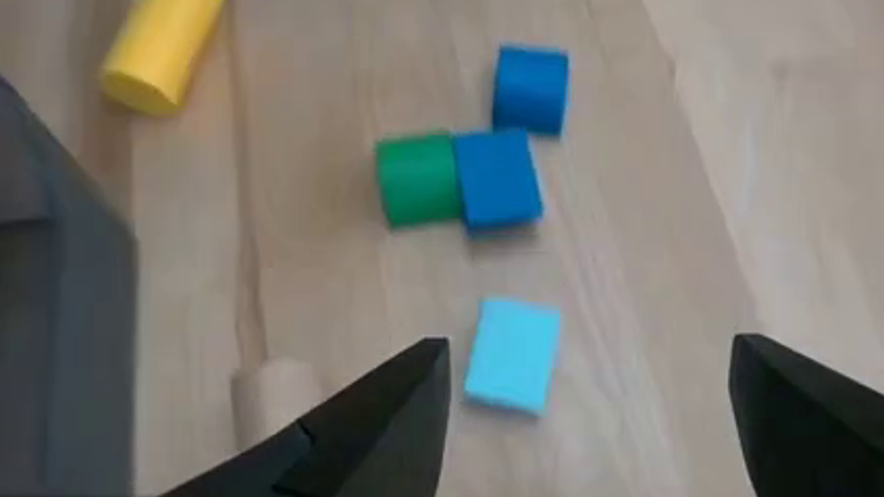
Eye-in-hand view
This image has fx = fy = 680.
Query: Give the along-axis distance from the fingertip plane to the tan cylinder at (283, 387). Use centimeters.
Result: 9.2 centimeters more.
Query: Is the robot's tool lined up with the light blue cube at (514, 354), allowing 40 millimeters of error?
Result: no
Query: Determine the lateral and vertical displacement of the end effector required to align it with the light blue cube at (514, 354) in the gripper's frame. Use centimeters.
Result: The gripper should go 1.7 centimeters to the left and 6.2 centimeters down.
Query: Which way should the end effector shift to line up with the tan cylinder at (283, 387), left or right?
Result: The answer is left.
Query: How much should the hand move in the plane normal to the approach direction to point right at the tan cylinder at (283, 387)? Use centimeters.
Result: The alignment correction needed for the tan cylinder at (283, 387) in the gripper's frame is 9.1 centimeters to the left and 6.4 centimeters down.
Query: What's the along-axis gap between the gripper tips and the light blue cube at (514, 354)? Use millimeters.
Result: Something like 112 millimeters.
